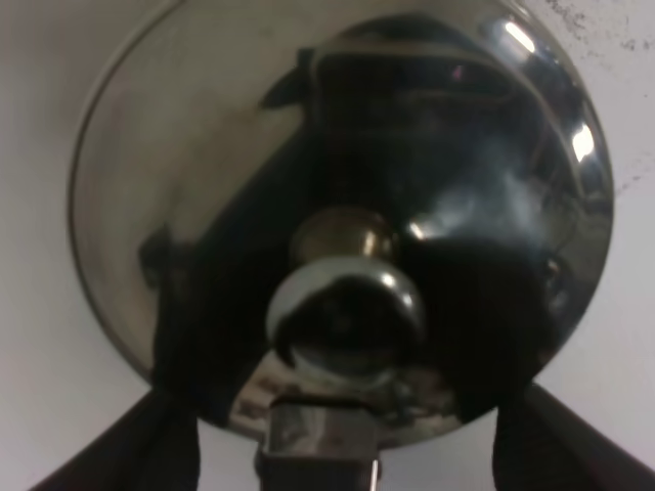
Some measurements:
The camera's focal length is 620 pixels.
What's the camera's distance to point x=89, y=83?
0.163 m
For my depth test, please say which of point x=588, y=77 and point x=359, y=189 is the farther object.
point x=588, y=77
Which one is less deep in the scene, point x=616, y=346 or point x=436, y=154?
point x=436, y=154
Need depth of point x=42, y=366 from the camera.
0.203 m
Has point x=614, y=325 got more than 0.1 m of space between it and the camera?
yes
